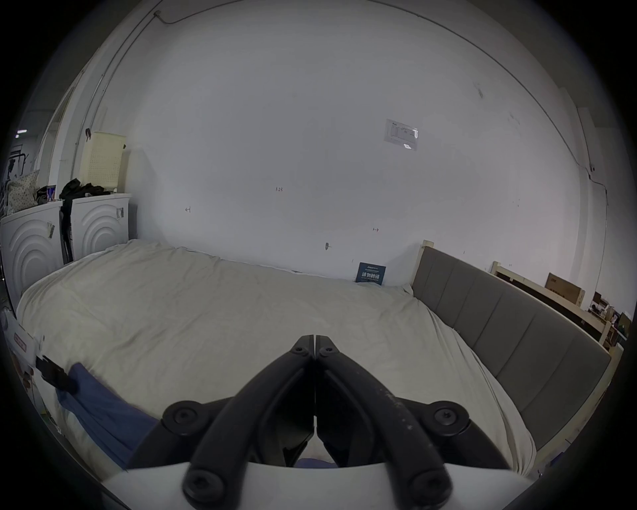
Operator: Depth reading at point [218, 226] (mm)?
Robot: The camera sees point [218, 226] at a depth of 1109 mm.
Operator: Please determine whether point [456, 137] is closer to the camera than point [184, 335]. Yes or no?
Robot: no
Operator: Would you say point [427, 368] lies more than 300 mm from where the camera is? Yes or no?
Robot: yes
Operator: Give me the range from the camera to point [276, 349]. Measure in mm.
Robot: In this image, the depth of point [276, 349] is roughly 472 mm.
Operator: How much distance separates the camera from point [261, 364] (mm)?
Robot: Point [261, 364] lies at roughly 411 mm from the camera.
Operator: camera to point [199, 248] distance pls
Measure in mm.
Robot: The camera is separated from point [199, 248] by 1145 mm.
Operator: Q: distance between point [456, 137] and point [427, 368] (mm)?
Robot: Straight-line distance, point [456, 137] to point [427, 368]: 1412 mm.
